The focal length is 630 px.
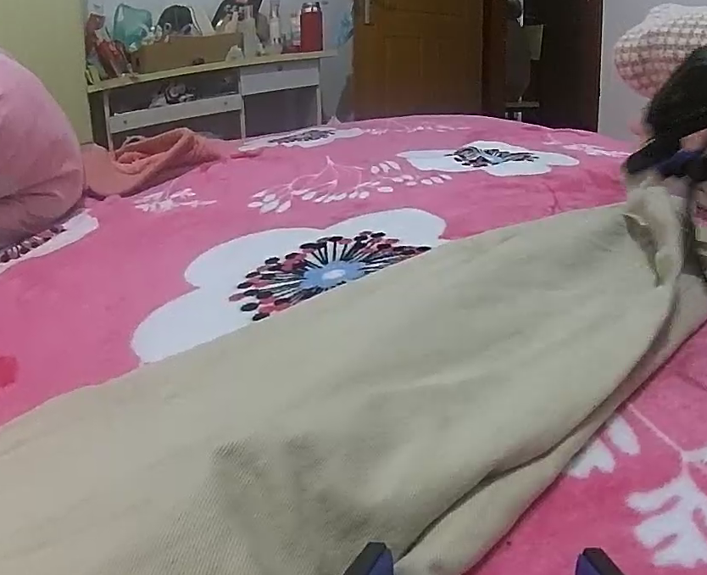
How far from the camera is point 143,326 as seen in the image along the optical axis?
383 millimetres

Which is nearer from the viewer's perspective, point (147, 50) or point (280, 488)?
point (280, 488)

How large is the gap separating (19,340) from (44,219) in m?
0.343

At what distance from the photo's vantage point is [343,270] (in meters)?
0.431

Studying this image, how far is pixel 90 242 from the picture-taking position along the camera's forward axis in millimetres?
580

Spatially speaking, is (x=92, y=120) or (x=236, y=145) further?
(x=92, y=120)

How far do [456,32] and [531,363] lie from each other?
8.763 feet

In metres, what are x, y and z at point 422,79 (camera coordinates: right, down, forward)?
(0.253, -0.871, 2.531)

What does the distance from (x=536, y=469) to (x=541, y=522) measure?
2.3 cm

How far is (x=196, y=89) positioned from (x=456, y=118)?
113.8 centimetres

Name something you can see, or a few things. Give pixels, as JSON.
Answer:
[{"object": "beige garment", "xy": [275, 428]}]

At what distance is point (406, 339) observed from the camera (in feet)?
0.834

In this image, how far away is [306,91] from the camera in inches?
90.04

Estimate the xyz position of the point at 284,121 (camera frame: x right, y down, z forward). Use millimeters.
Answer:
(-267, -611, 2275)

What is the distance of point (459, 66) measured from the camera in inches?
105.62

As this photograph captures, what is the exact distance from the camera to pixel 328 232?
50.5 centimetres

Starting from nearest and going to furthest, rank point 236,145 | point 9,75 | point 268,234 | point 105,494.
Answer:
point 105,494, point 268,234, point 9,75, point 236,145

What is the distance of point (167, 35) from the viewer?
2.144 meters
